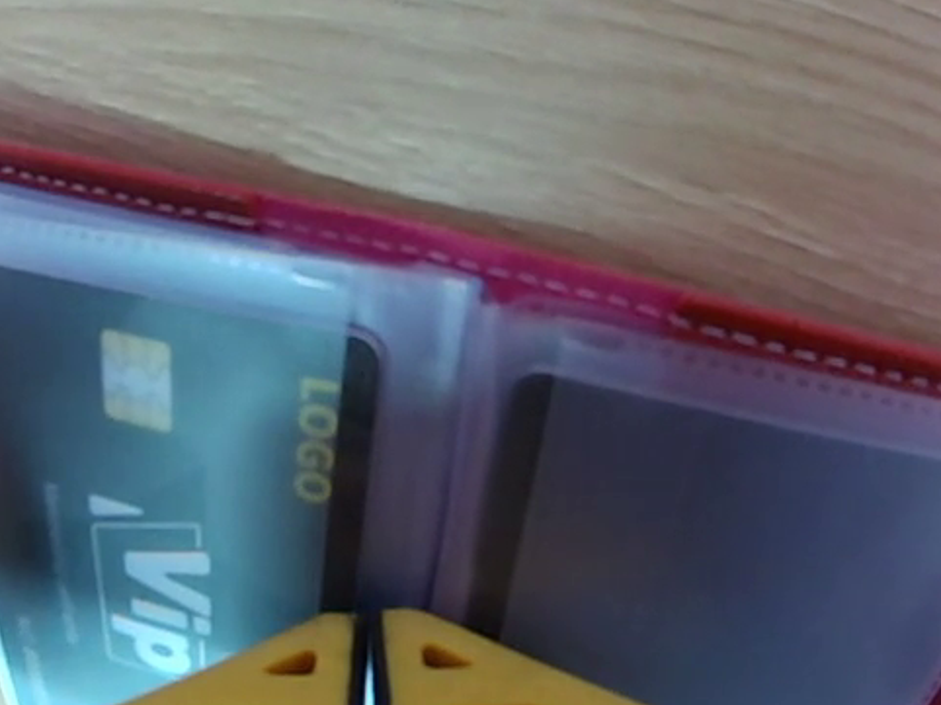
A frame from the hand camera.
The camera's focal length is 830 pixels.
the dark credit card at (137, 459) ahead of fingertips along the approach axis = 1.1 centimeters
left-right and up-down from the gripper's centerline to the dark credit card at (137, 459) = left by 2.8 centimeters, up by 2.0 centimeters
